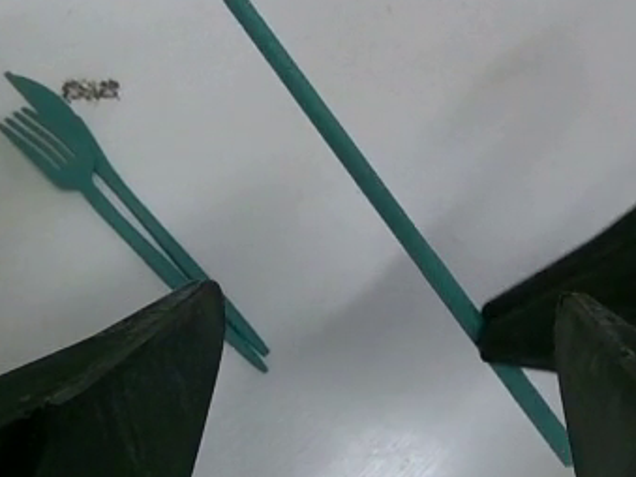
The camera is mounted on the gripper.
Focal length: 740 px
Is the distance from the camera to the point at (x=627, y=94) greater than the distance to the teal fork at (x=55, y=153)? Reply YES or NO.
YES
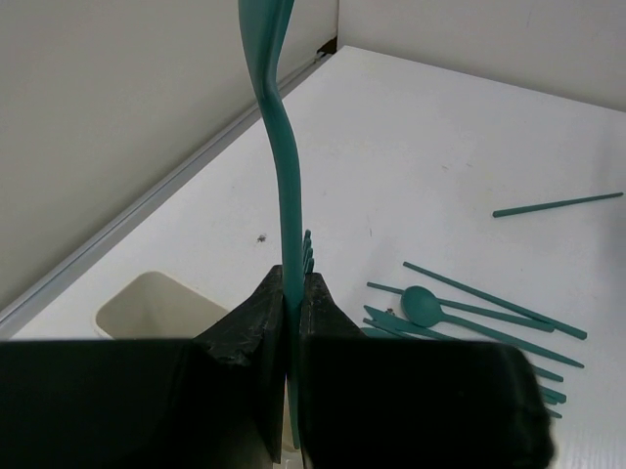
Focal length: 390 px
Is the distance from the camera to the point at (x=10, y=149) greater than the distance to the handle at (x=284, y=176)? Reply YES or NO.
YES
